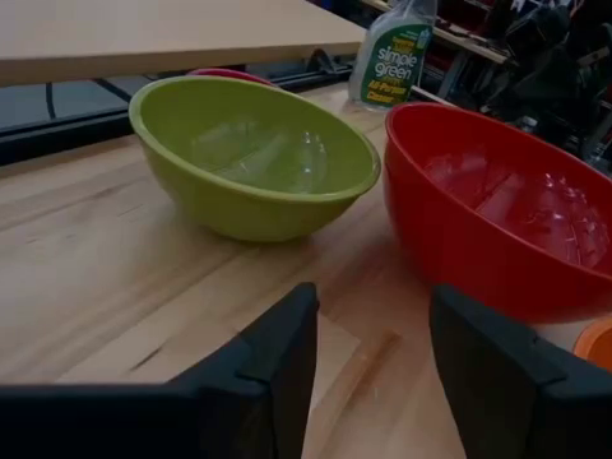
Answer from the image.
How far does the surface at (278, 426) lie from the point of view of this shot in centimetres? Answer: 6.3
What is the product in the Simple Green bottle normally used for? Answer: Cleaning surfaces
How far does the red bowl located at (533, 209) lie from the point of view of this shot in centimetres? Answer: 40.1
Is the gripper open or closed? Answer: The gripper is open.
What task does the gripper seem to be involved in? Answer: It seems to be handling or sorting colored bowls on a wooden table.
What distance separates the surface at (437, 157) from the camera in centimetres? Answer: 40.8
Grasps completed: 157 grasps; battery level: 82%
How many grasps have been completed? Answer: 157 grasps have been completed.
